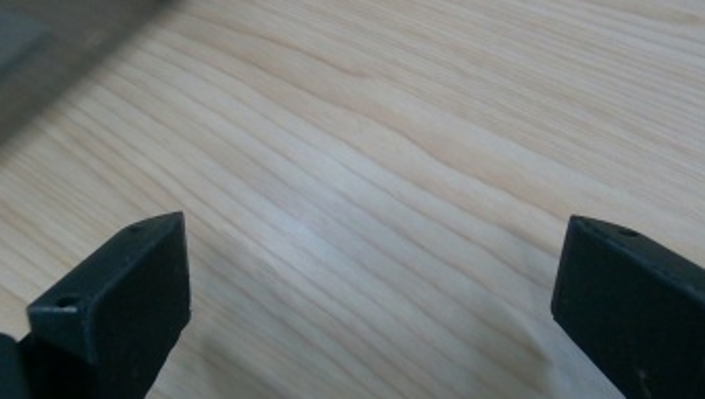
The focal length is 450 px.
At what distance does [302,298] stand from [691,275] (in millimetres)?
76

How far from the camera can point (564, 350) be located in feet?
0.35

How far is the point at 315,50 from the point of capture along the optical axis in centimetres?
16.3

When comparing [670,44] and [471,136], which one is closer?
[471,136]

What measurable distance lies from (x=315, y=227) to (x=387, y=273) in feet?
0.08

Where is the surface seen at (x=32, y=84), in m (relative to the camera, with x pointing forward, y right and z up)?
(0.151, -0.111, 0.040)

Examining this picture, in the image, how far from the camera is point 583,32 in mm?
172

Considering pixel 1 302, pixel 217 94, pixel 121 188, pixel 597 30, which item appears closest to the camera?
pixel 1 302

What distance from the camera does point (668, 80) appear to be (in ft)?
0.52

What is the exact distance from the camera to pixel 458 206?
127mm

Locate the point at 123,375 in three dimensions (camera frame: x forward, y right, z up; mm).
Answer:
(64, -34, -26)

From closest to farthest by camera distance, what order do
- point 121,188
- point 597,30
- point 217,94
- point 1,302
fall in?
point 1,302
point 121,188
point 217,94
point 597,30

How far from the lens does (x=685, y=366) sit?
0.07 meters

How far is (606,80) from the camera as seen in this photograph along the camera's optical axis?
0.518 ft

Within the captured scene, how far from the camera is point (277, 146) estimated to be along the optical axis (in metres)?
0.14

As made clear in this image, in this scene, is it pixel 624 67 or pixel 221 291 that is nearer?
pixel 221 291

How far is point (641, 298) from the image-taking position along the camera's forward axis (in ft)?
0.24

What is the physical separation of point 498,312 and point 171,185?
0.10 meters

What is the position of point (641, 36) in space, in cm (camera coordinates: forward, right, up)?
(17.1, 10.4, 5.9)

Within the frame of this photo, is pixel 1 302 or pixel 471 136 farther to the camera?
pixel 471 136

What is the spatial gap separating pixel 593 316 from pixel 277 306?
67 mm
